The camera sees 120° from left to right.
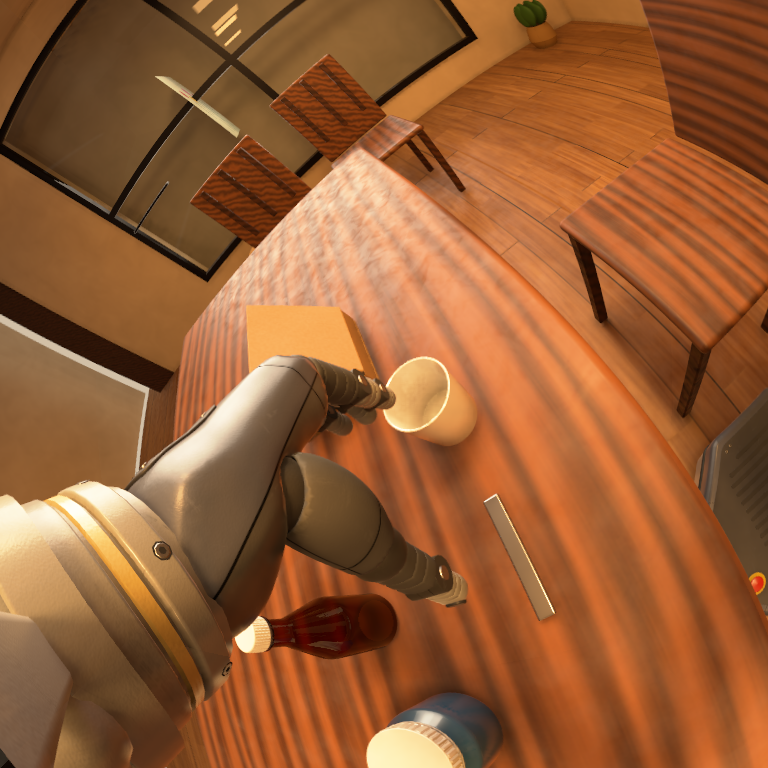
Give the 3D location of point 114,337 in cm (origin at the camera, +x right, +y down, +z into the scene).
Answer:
(-276.8, -47.8, 304.3)

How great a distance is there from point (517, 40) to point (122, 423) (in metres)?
5.848

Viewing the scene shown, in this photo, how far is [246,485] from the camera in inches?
3.09

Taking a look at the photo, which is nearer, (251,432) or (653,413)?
(251,432)

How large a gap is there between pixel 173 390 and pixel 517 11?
188.89 inches

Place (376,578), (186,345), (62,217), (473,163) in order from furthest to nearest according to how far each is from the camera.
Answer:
1. (62,217)
2. (473,163)
3. (186,345)
4. (376,578)

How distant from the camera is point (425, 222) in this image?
567mm

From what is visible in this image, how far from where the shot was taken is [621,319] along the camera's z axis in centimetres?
102.1

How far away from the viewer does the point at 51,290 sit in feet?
7.856

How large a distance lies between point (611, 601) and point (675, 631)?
67 millimetres

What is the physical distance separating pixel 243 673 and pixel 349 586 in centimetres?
29.0

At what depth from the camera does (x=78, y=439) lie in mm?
3042

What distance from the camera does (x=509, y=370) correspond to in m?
0.376

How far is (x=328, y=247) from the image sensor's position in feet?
2.420

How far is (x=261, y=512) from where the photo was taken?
0.077 meters

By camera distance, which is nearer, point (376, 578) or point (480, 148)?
point (376, 578)

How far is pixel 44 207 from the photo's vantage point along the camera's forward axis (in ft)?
6.157

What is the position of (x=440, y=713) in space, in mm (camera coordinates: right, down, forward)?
(47, 274, 215)

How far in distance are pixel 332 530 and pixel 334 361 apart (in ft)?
1.195

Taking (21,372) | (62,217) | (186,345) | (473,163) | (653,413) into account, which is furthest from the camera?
(21,372)

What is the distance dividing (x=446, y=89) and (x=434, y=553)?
3368 millimetres

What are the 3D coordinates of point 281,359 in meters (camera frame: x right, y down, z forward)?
(-0.038, -0.009, 0.133)

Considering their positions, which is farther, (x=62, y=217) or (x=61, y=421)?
(x=61, y=421)
